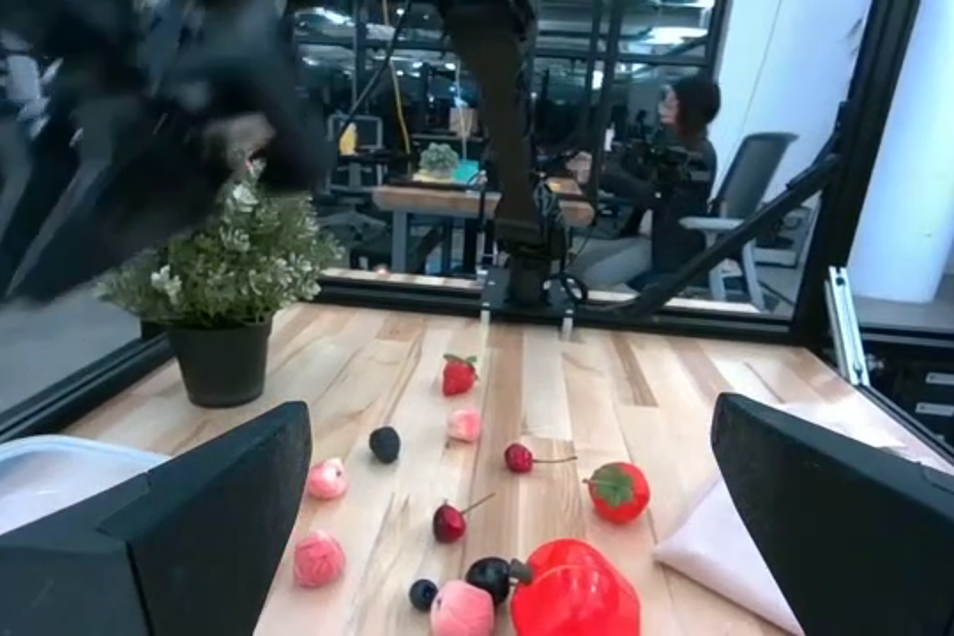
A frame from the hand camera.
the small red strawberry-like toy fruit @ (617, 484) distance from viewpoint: 39.3 cm.
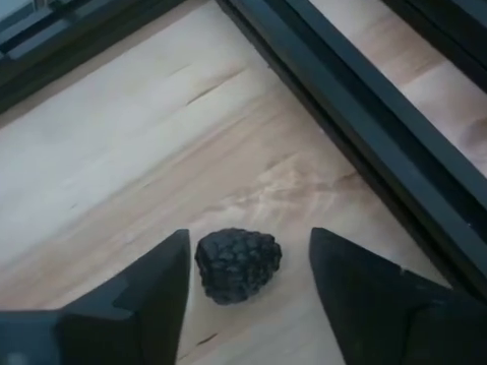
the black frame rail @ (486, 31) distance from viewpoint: 10.7 cm.
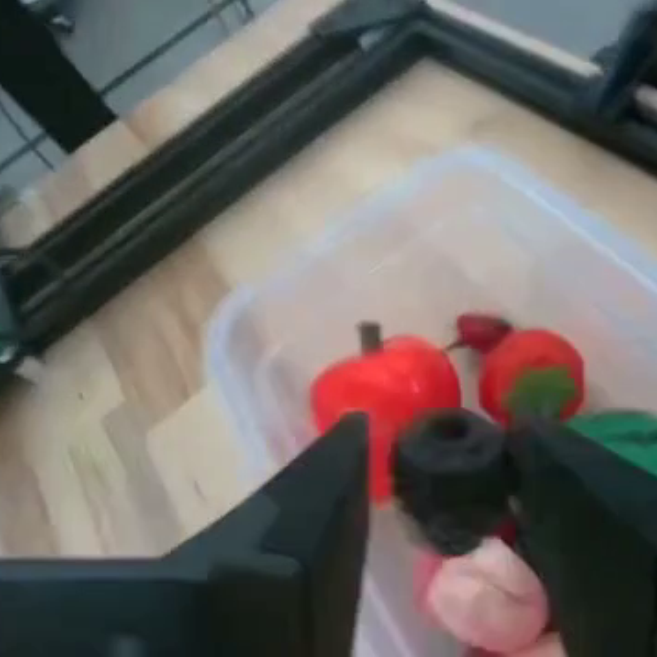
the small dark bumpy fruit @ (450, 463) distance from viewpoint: 10.5 cm.
